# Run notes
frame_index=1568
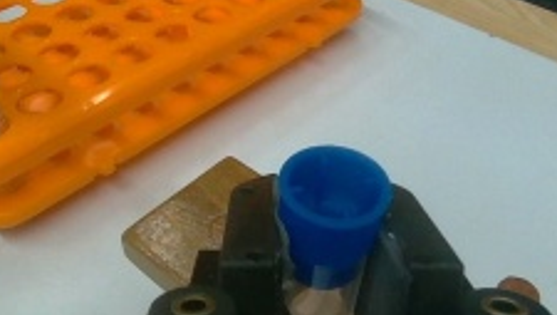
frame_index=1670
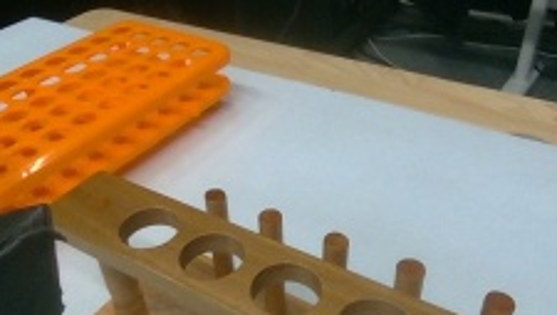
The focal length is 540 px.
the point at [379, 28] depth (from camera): 212 centimeters.
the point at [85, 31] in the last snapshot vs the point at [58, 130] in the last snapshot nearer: The point at [58, 130] in the last snapshot.
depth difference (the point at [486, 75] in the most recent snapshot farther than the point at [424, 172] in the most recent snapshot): 143 centimeters.
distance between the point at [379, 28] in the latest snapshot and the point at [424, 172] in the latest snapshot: 186 centimeters.
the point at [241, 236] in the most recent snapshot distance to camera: 19 centimeters.
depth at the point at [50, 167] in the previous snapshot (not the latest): 21 centimeters.
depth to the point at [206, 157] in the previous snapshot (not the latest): 25 centimeters.
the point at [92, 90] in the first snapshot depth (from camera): 21 centimeters.
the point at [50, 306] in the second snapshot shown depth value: 8 centimeters.
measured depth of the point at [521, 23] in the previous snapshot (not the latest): 39 centimeters.
